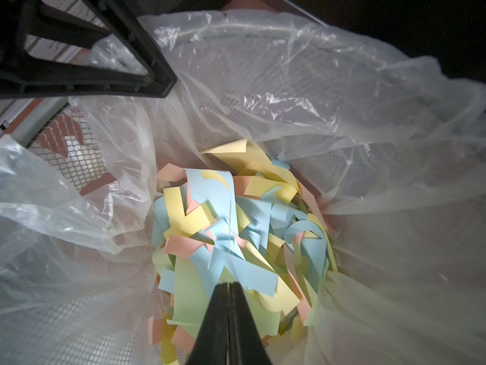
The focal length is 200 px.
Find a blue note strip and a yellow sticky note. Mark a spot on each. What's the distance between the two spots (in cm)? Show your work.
Blue note strip: pixel (258, 279), depth ~ 22.1 cm
Yellow sticky note: pixel (260, 185), depth ~ 23.9 cm
Difference in the image plane ~ 9.4 cm
Depth difference = 23.9 - 22.1 = 1.8 cm
Total distance = sqrt(difference in the image plane**2 + depth difference**2) = sqrt(9.4**2 + 1.8**2) = 9.6 cm
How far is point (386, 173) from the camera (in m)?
0.111
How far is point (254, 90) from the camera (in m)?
0.124
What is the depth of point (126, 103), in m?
0.127
